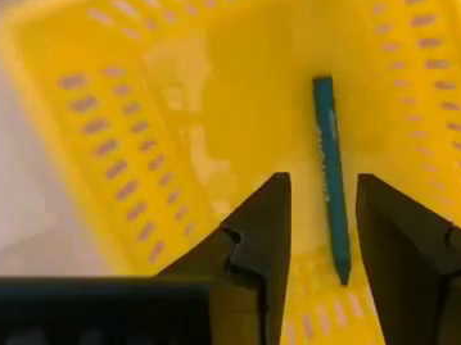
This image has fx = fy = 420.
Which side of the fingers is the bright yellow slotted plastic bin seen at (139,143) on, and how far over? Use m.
left 0.061 meters
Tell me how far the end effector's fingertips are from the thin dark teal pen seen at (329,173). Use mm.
~52 millimeters
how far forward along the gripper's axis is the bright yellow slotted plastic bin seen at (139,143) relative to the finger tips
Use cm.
~3.1 centimeters
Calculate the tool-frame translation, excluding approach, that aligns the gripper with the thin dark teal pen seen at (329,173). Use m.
right 0.005 meters, down 0.021 meters
